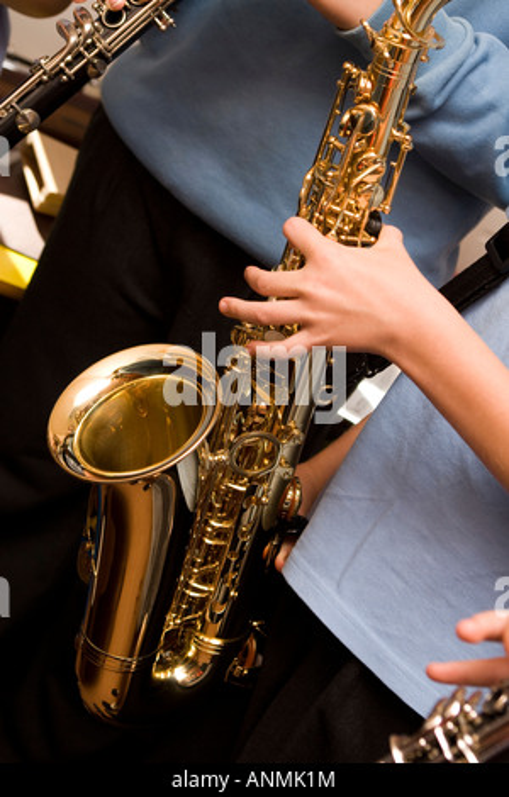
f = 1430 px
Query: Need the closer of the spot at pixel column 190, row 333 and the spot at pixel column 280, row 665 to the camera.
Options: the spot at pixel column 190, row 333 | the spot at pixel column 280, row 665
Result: the spot at pixel column 280, row 665
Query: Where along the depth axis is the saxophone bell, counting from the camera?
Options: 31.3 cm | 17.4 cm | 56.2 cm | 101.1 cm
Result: 101.1 cm
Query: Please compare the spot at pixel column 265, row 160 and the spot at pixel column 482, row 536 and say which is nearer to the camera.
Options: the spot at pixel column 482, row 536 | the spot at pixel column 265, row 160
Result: the spot at pixel column 482, row 536
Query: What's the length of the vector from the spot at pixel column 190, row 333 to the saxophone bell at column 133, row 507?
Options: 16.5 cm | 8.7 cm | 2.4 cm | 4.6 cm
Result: 16.5 cm
